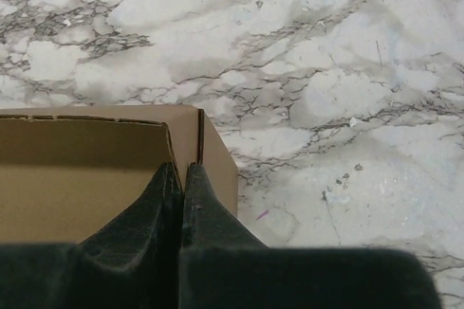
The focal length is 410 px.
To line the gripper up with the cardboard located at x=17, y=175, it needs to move 73 mm left.
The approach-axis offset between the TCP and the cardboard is 15 mm.
